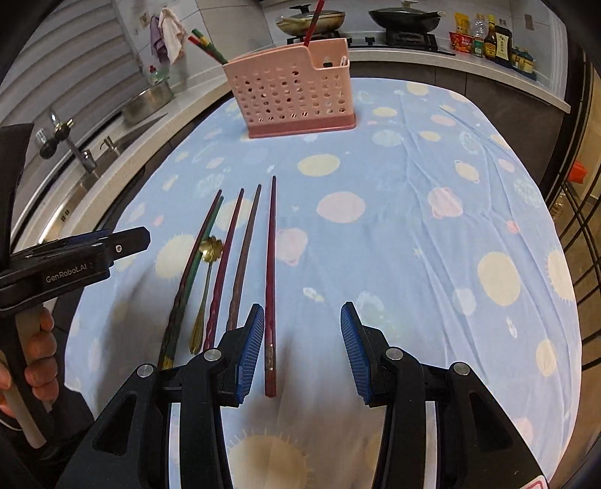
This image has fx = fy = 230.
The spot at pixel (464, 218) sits 7 inches from the camera.
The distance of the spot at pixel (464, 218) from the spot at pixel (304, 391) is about 8 inches.
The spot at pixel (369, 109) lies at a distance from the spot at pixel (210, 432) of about 18 inches.
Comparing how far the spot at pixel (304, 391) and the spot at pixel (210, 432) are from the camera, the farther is the spot at pixel (304, 391).
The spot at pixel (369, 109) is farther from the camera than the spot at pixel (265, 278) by 6 inches.
